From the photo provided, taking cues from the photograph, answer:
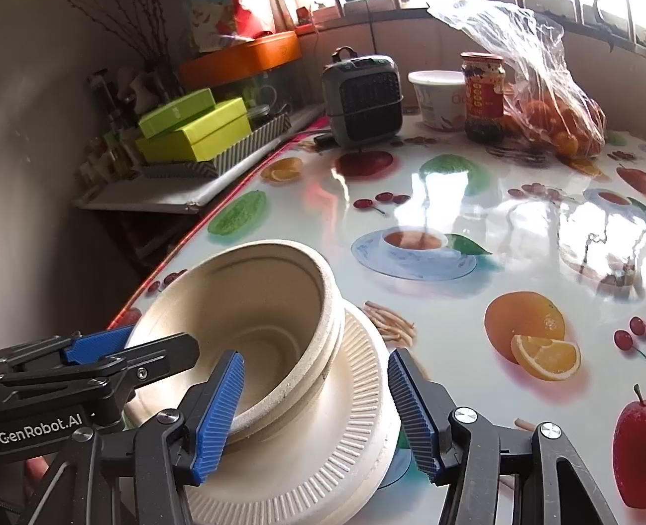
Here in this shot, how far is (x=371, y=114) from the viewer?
39.7 cm

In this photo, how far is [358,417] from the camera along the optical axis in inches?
5.34

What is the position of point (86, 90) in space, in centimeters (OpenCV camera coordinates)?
(-79.7, -60.4, 68.9)

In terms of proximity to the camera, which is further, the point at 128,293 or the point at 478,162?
the point at 128,293

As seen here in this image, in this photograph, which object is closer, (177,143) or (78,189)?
(177,143)

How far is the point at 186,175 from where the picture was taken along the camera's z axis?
1.783 feet

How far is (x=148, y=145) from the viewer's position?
56.8 centimetres

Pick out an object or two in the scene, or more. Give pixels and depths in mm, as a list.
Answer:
- beige paper bowl (254,315): 186 mm
- grey heater (362,94): 373 mm
- white tub (439,98): 400 mm
- red-label jar (483,98): 338 mm

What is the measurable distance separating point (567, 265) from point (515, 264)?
0.172 feet

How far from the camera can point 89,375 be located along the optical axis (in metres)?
0.085

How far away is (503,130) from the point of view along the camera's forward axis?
370 mm

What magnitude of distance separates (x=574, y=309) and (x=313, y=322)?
19.5cm

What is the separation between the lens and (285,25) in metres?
0.616

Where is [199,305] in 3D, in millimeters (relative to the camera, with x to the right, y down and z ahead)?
(-79, 27, 183)

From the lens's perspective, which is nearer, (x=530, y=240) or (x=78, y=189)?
(x=530, y=240)

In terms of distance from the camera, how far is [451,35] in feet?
1.577

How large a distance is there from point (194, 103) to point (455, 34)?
552 millimetres

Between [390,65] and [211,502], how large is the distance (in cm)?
49.3
